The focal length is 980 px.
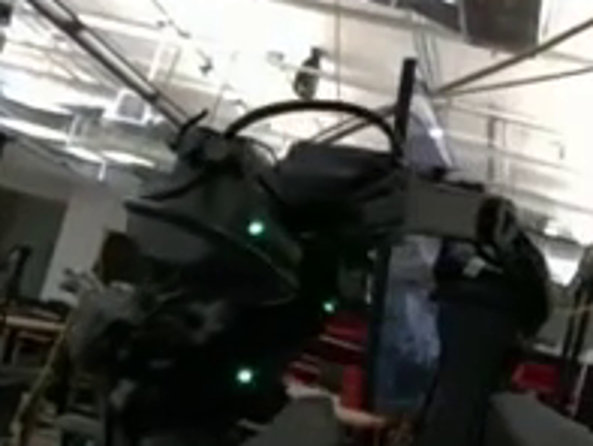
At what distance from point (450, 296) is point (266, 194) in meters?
0.280

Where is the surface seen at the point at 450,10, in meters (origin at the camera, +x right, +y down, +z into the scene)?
(0.658, -0.904, 4.193)

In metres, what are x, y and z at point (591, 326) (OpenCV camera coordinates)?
(1.609, 0.567, 5.251)

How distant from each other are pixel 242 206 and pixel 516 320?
0.324 meters

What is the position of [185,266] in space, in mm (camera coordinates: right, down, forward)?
(-55, 22, 487)

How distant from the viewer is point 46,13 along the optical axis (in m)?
5.340

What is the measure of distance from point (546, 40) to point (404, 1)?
685 millimetres

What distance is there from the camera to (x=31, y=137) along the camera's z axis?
5.609 metres

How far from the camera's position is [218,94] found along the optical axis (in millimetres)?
5531

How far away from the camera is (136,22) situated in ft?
18.218

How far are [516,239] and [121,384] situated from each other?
0.331 m

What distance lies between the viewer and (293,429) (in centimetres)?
9.4

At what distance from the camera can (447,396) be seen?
73.4cm

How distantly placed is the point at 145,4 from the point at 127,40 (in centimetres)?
26.0

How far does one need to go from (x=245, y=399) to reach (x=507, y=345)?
0.923 feet

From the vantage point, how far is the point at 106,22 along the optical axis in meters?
5.549

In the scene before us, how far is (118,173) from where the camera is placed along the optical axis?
559.4 cm

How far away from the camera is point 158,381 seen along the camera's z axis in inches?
19.98
